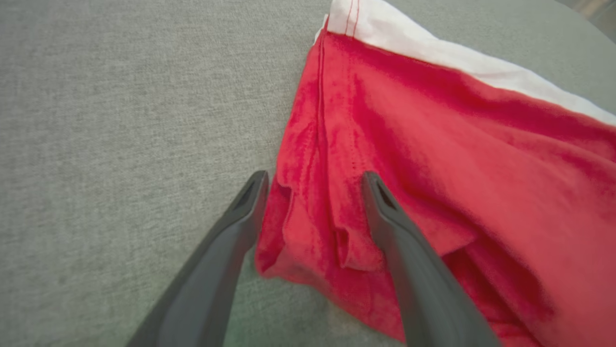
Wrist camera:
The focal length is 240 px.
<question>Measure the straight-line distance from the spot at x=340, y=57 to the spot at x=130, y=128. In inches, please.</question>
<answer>4 in.</answer>
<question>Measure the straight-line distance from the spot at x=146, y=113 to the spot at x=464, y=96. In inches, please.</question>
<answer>7 in.</answer>
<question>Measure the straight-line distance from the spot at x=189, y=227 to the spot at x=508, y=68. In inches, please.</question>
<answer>7 in.</answer>
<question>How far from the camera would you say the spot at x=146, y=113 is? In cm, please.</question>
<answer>11 cm.</answer>
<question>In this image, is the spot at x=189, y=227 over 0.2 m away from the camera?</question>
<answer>No.</answer>
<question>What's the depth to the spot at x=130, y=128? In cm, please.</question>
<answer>10 cm.</answer>
